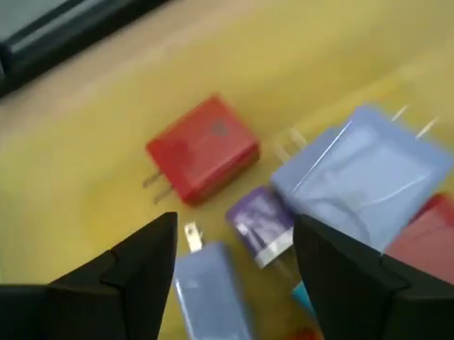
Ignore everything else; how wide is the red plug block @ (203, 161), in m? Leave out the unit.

0.054

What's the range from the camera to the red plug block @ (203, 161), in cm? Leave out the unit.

17.6

